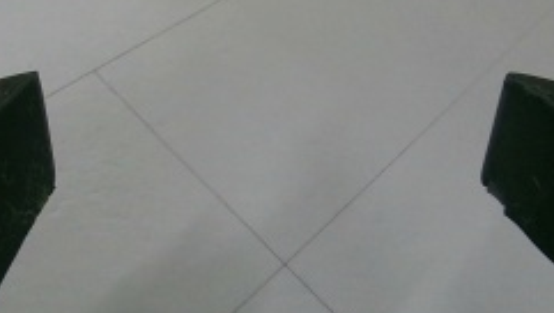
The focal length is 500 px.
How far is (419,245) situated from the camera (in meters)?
0.150

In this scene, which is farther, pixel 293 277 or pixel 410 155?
pixel 410 155

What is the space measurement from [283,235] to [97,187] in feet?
0.183

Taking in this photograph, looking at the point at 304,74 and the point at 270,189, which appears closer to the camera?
the point at 270,189

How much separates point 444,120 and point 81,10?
0.453 ft

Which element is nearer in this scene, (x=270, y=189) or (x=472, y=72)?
(x=270, y=189)

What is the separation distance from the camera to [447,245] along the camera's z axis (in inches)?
5.96

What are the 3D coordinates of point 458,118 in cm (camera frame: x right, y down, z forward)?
(6.3, -1.3, 18.0)

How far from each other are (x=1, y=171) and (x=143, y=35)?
0.113 m

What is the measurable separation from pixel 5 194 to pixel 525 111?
0.287ft

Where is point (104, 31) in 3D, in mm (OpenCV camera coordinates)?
(-63, -46, 176)

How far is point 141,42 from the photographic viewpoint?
17.6cm

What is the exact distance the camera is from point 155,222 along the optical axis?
139 millimetres

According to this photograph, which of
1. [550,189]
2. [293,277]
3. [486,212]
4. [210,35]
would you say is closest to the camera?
[550,189]

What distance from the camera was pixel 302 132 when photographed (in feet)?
0.542

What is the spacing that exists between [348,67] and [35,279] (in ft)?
0.409

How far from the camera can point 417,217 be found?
0.155 m

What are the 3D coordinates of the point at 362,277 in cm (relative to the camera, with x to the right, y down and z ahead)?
(2.3, 3.3, 14.1)

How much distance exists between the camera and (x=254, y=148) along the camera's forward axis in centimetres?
15.9

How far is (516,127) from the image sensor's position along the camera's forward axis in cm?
9.0

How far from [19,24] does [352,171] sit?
0.129 meters

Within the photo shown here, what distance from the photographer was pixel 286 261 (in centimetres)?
14.0

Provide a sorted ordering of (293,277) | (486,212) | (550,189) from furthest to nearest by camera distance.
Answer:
(486,212), (293,277), (550,189)
